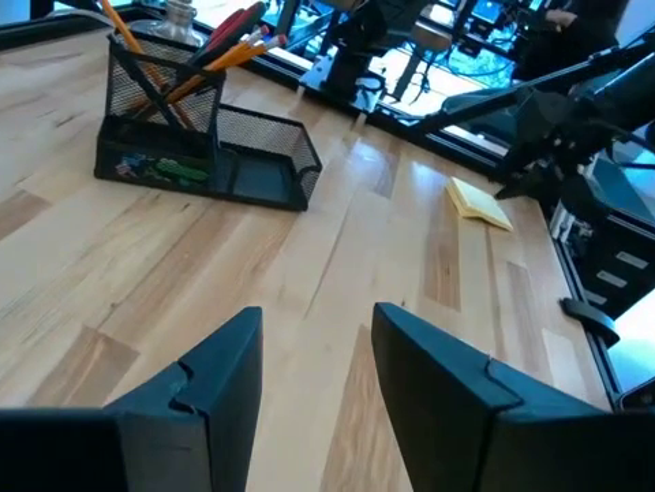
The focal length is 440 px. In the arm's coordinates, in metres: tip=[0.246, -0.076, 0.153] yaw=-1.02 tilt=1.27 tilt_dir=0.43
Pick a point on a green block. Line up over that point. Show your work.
Green block: pixel (164, 170)
Spot straight below the gripper: below the picture
Offset right in the picture ~ -0.070 m
Offset up in the picture ~ 0.295 m
Picture right, in the arm's axes = (cos(yaw), sin(yaw)) = (cos(-1.02), sin(-1.02)) = (0.523, -0.852)
Picture up, in the arm's axes = (-sin(yaw), cos(yaw)) = (0.852, 0.523)
Move = offset right * picture right + offset up * picture up = -0.070 * (0.523, -0.852) + 0.295 * (0.852, 0.523) = (0.215, 0.214) m
New position = tip + move = (0.246, -0.076) + (0.215, 0.214) = (0.461, 0.138) m
Distance to move = sqrt(0.215**2 + 0.214**2) = 0.303 m
Lined up before the move (within 0.02 m)? 0.303 >= 0.02, so no
